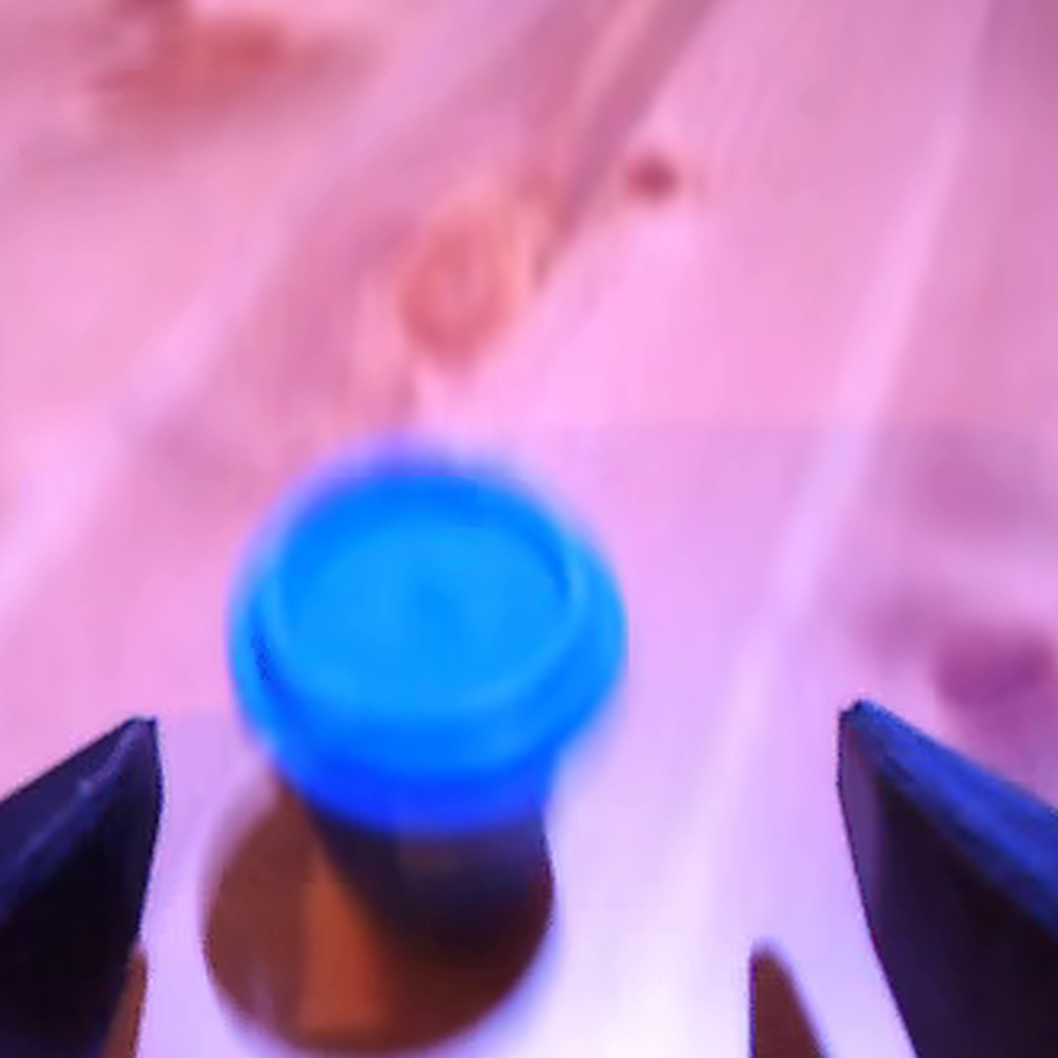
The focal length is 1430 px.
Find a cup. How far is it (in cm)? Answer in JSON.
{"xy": [430, 624], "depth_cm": 12.8}
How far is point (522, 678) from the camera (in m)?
0.123
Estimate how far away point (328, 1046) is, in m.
0.142
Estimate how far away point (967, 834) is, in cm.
10.0
